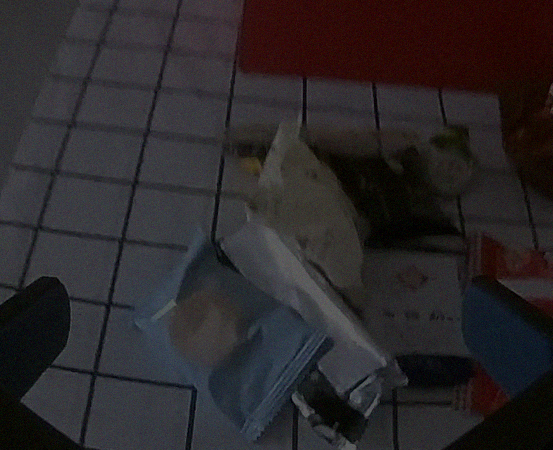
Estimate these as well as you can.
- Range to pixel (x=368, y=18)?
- 37.4 centimetres
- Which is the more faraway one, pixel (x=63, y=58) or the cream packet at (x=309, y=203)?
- Pixel (x=63, y=58)
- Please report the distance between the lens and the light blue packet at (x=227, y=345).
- 28.1 centimetres
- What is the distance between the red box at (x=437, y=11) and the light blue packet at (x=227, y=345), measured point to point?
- 23.3 centimetres
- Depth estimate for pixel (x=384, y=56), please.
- 40.4 centimetres
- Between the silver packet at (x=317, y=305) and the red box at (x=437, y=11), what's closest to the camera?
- The silver packet
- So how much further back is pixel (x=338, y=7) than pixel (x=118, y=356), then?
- 6.9 centimetres
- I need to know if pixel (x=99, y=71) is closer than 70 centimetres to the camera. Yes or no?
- Yes
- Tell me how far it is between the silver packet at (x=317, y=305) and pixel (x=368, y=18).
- 18.6 centimetres
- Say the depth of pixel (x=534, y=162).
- 35.3 centimetres
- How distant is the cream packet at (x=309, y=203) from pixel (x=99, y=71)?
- 20.2 centimetres
